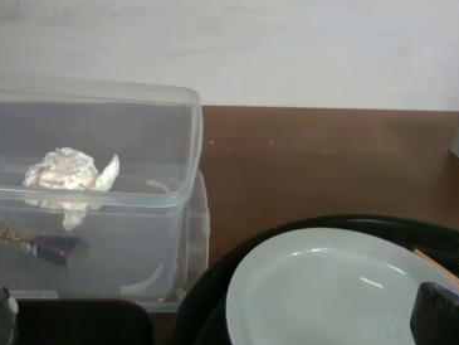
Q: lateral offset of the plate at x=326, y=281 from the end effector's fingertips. 8.8 centimetres right
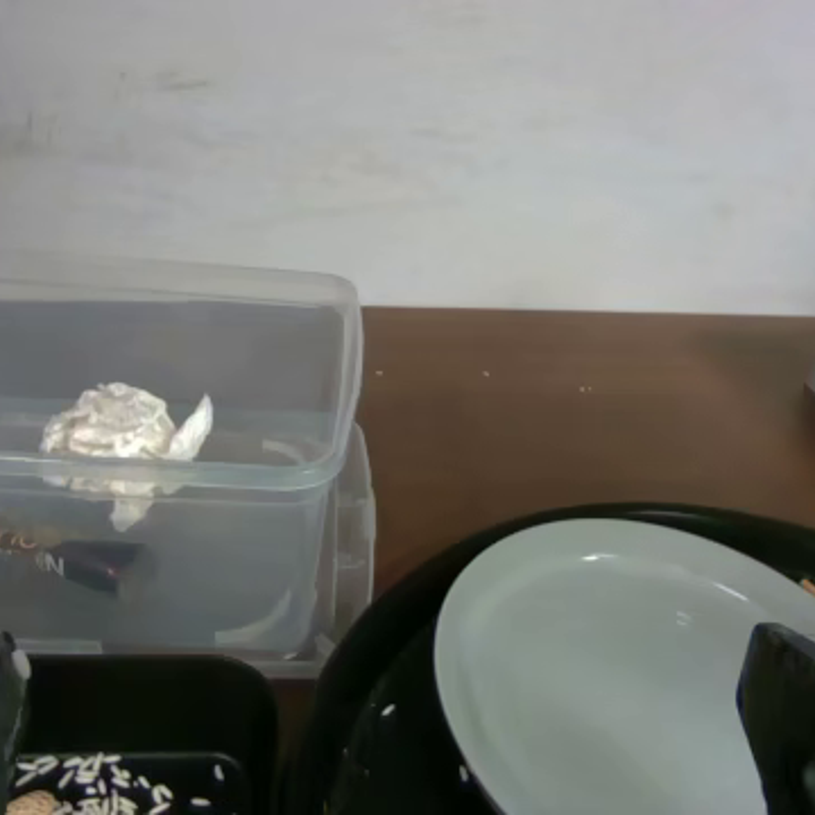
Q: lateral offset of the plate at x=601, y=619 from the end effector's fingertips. 9.6 centimetres right
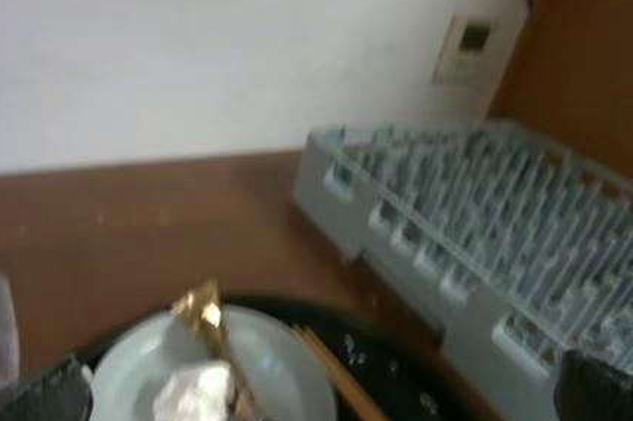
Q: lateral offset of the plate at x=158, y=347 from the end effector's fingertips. 14.1 centimetres left
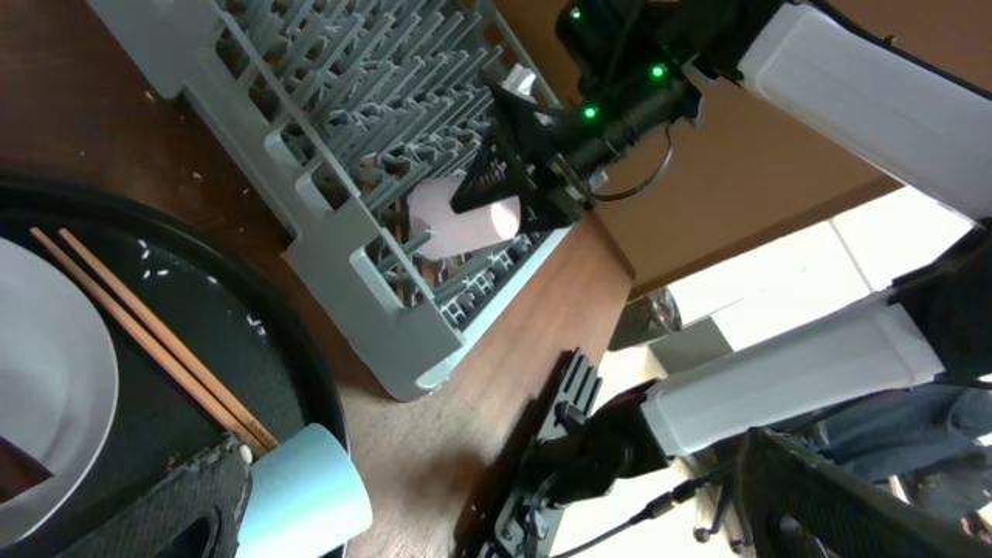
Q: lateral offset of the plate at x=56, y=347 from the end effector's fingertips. 25.2 centimetres left
